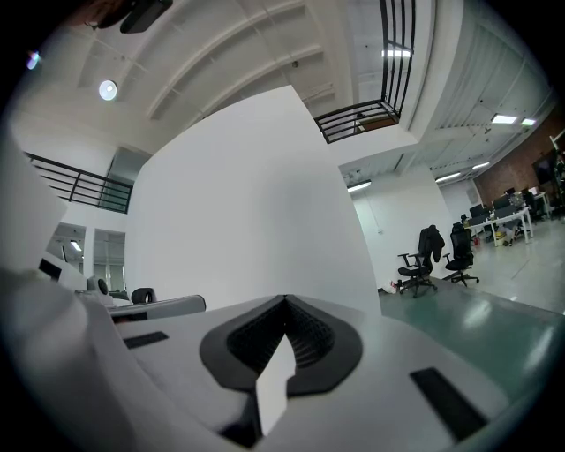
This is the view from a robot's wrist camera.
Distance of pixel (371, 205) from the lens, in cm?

Pixel (371, 205) sits about 272.8 centimeters away.

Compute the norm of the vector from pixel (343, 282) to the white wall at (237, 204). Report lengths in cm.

Looks like 41.5 centimeters.

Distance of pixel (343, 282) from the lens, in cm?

Pixel (343, 282) sits about 29.6 centimeters away.

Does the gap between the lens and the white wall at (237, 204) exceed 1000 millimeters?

No.

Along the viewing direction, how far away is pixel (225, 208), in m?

It's 0.479 meters away.

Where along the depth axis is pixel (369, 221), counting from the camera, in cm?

That's 270.7 centimeters.

